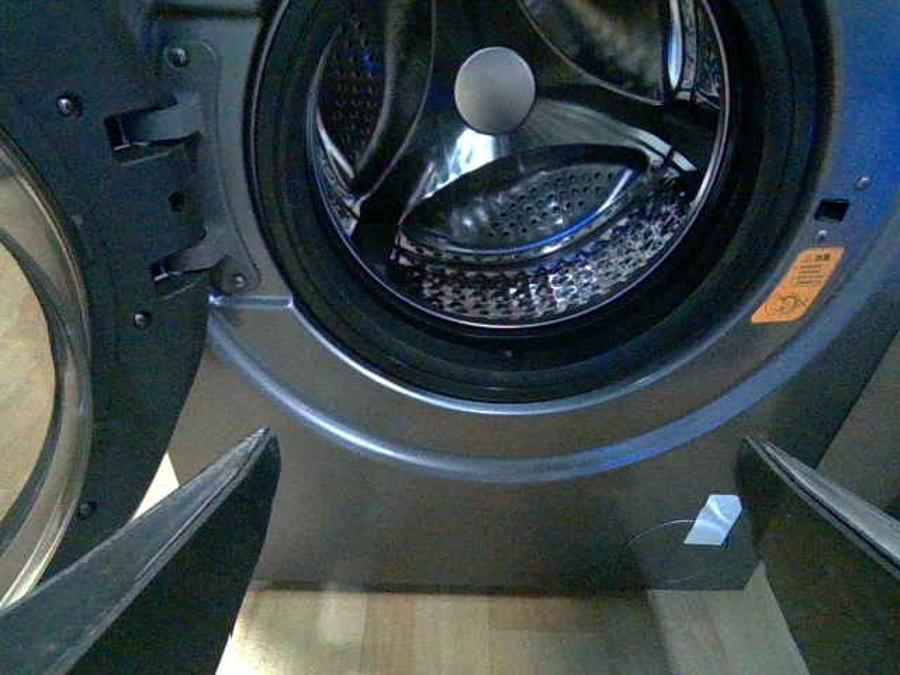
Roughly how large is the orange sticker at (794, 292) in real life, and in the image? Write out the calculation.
Actual span ≈ 6.4 cm
Edge pixels: (772, 321), (829, 248)
Apparent span = √((829 − 772)² + (321 − 248)²) = 93 px
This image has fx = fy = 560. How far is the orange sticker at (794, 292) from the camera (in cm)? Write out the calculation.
Depth = focal length × actual span / apparent span = 560 × 6.4 / 93 = 38.5 cm
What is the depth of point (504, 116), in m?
0.784
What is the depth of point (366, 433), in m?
0.500
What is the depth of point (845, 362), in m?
0.446
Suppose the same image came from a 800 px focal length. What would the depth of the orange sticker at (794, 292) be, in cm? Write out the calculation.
Depth = focal length × actual span / apparent span = 800 × 6.4 / 93 = 55.1 cm
